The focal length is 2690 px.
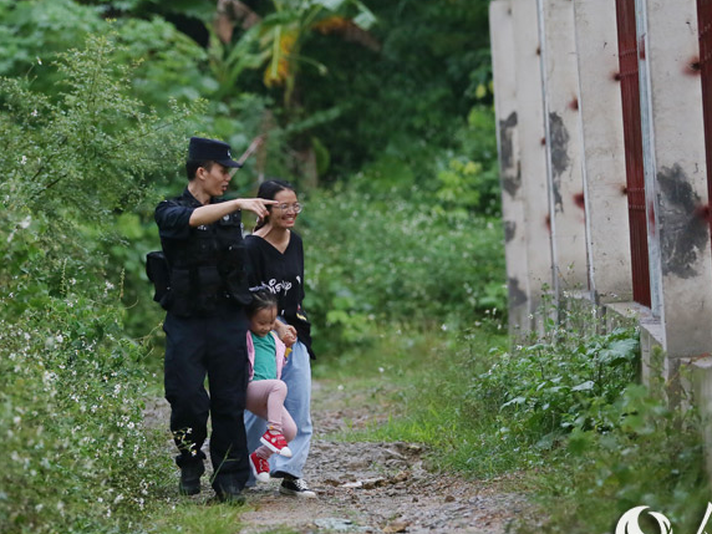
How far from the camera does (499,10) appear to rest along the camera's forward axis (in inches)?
1336

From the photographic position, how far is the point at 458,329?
3369cm

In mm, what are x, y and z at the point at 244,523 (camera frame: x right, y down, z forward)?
(-584, 1344, 14095)

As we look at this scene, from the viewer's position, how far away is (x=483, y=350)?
2467cm

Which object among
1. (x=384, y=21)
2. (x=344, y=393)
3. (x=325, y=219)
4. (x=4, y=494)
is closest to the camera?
(x=4, y=494)

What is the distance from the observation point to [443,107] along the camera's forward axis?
49.2 meters

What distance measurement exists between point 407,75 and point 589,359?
3270 cm

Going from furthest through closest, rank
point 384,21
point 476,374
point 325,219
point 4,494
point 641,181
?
1. point 384,21
2. point 325,219
3. point 476,374
4. point 641,181
5. point 4,494

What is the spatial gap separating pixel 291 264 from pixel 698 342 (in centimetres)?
384

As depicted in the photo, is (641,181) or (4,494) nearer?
(4,494)

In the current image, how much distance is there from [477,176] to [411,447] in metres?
24.8

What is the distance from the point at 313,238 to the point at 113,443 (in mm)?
24980

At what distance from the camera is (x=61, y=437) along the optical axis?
1330 centimetres

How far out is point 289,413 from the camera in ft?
55.6

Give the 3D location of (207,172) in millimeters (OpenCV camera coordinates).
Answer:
(-867, -551, 15652)

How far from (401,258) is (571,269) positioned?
17928mm

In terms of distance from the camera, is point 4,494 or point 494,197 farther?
point 494,197

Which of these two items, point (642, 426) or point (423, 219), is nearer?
point (642, 426)

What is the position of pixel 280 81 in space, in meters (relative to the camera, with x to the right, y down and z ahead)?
(-1.28, -3.15, 45.58)

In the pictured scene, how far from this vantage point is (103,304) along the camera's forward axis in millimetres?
18376

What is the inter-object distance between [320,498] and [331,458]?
12.2 feet

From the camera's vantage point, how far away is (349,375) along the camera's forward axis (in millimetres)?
32983

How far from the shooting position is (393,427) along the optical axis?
22417mm
